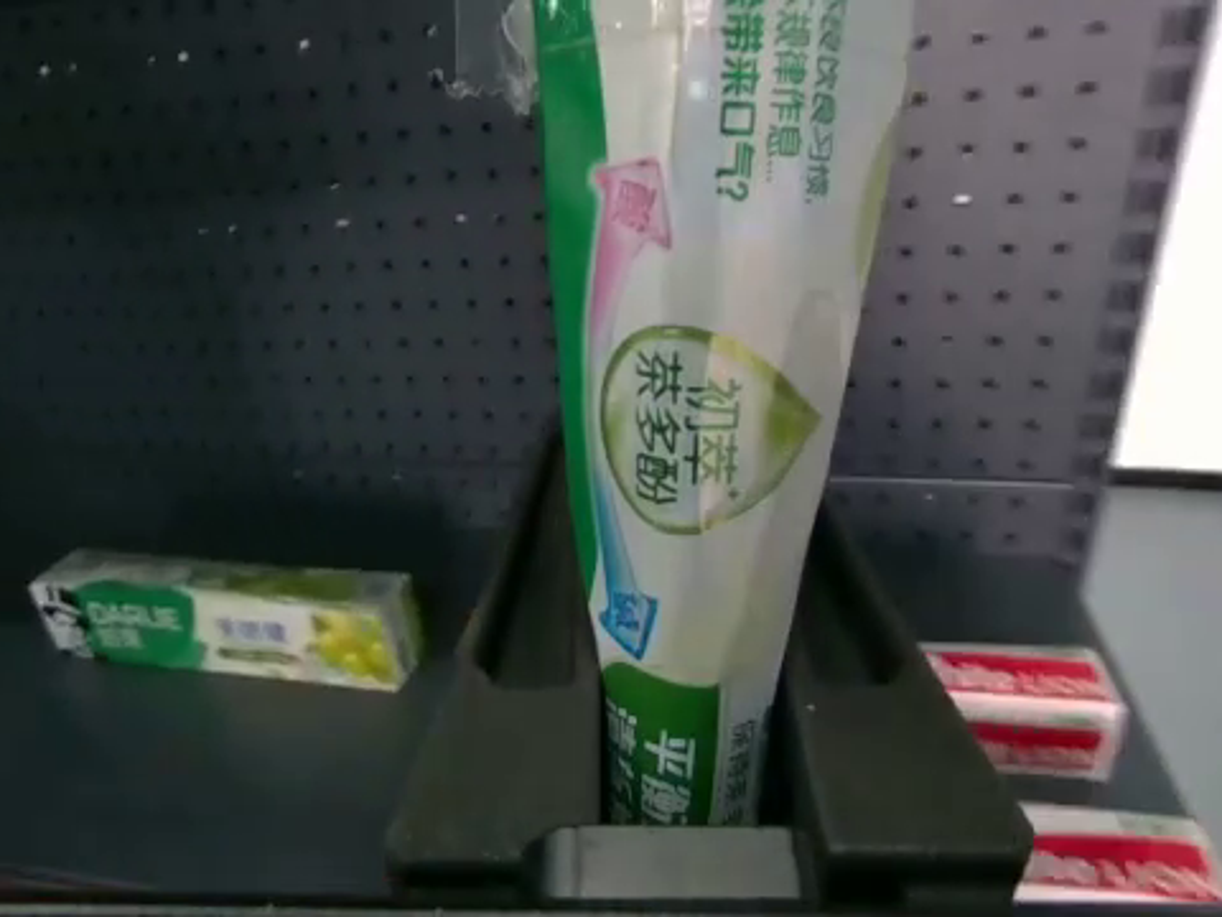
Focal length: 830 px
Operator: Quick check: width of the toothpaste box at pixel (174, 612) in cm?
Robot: 6.6
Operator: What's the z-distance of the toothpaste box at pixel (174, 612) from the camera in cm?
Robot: 48.7
